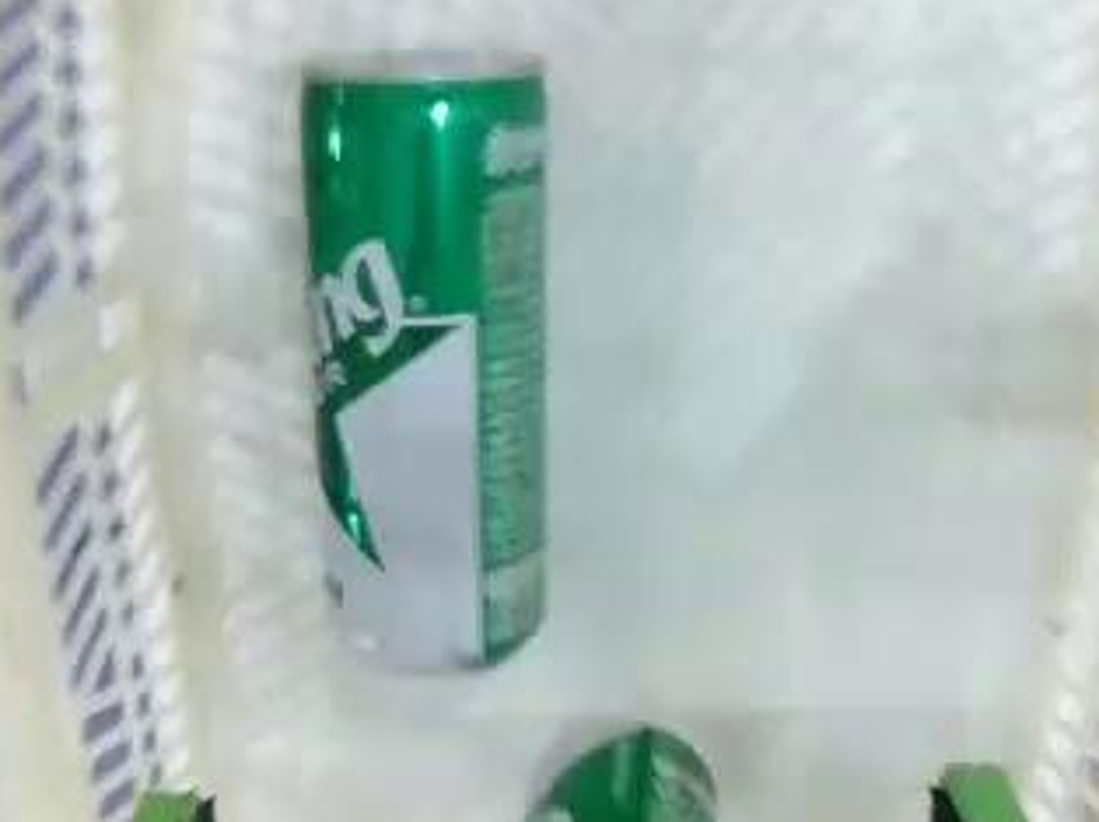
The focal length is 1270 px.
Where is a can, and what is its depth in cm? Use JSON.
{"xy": [421, 141], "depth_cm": 23.9}
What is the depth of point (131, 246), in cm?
29.2
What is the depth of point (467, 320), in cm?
25.5
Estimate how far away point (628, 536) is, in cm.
31.7
